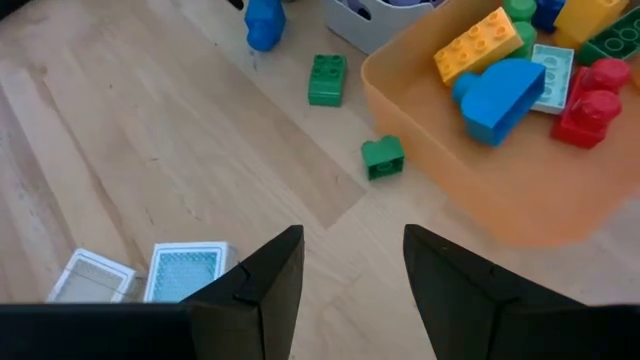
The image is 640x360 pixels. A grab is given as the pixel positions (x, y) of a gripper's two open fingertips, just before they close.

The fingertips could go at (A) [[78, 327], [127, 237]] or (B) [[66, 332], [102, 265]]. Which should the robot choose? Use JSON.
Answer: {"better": "A", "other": "finger_hits_object"}

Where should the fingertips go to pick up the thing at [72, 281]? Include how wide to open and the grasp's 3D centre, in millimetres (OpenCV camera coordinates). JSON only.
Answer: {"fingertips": [[89, 314], [123, 249]], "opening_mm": 58, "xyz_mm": [-187, 86, 280]}

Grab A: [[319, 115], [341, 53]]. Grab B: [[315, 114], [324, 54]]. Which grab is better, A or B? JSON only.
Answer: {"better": "B", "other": "blocked"}

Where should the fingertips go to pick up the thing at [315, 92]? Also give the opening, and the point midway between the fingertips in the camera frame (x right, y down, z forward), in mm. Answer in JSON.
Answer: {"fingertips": [[307, 81], [351, 85]], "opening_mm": 46, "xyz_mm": [7, -99, 321]}

